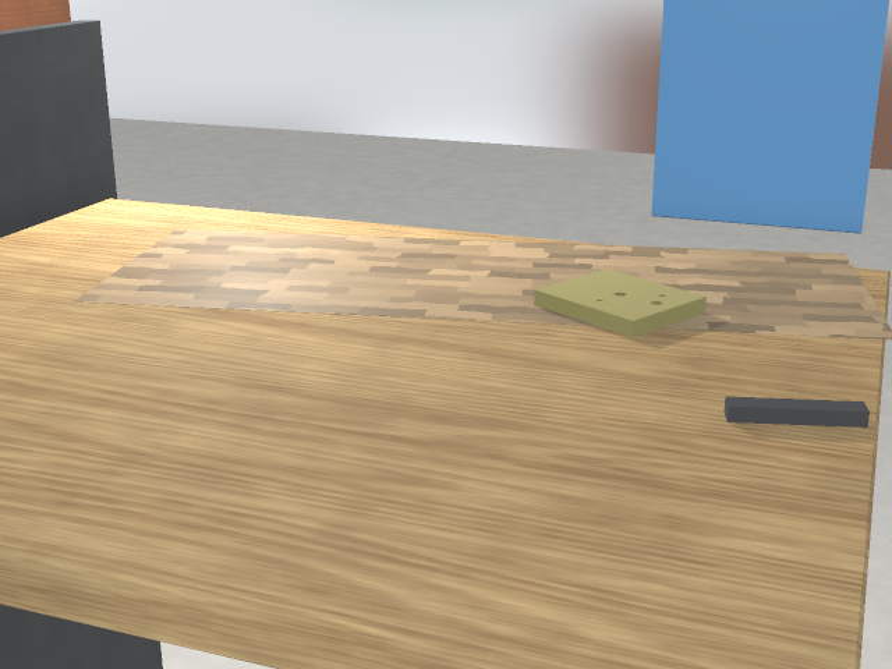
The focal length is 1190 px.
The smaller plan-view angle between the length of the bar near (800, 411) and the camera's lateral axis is 6 deg.
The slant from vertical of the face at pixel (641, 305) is 90 deg.
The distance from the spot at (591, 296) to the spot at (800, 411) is 21 cm.
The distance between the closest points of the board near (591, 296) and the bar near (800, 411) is 13 cm.
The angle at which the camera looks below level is 20 deg.
